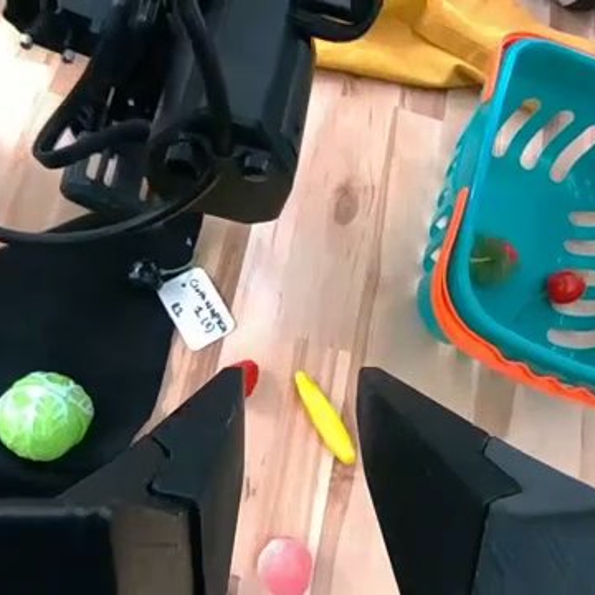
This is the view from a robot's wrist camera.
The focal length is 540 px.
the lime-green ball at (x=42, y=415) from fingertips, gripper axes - left: 13.0 cm; down: 10.1 cm; forward: 15.4 cm
